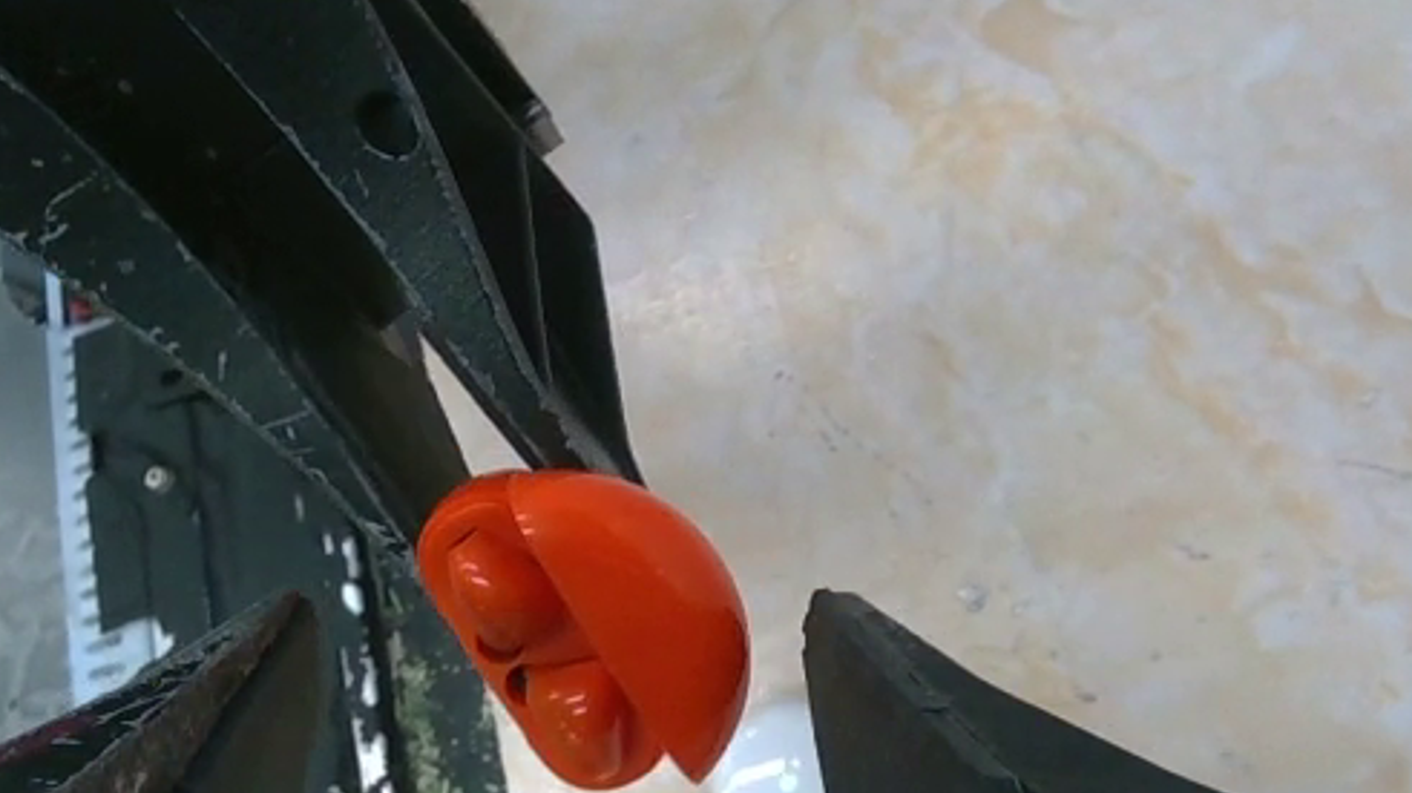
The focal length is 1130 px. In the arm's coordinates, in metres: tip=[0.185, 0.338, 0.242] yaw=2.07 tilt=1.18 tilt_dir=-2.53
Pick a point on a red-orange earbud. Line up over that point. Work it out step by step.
Red-orange earbud: at (588, 601)
Going straight down, the gripper lands at: (569, 613)
Error right in the image ≈ 0.004 m
Error up in the image ≈ 0.000 m
Image right, in the arm's axes = (cos(yaw), sin(yaw)) = (cos(2.07), sin(2.07)) = (-0.479, 0.878)
Image up, in the arm's axes = (-sin(yaw), cos(yaw)) = (-0.878, -0.479)
Move = error right * image right + error up * image up = 0.004 * (-0.479, 0.878) + 0.000 * (-0.878, -0.479) = (-0.002, 0.004) m
Goal = tip + move = (0.185, 0.338) + (-0.002, 0.004) = (0.183, 0.342) m
Length of the move = sqrt((-0.002)^2 + 0.004^2) = 0.004 m
Lined up already (within 0.02 m)? 0.004 < 0.02, so yes
